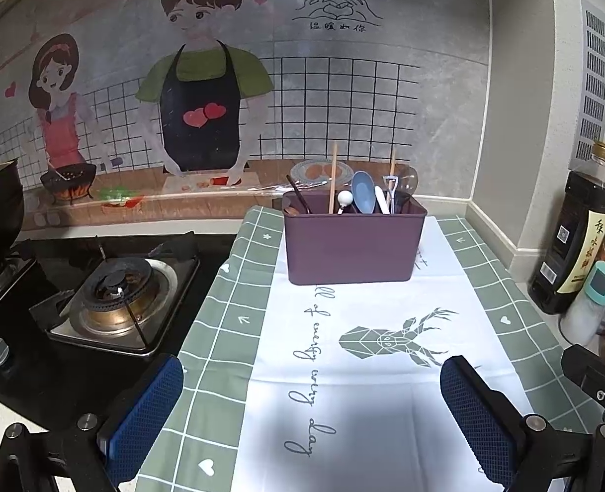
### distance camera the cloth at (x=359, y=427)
23.7 centimetres

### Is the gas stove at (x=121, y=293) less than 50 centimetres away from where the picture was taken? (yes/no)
Yes

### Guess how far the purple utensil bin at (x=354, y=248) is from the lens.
39.3 centimetres

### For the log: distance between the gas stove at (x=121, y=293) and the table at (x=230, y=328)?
16.2 centimetres

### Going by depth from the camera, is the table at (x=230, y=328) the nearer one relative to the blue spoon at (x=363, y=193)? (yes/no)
Yes

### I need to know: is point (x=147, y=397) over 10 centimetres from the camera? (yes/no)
No

